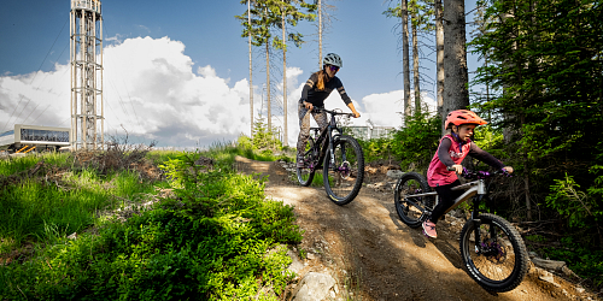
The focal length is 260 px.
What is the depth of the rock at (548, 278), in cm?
336.1
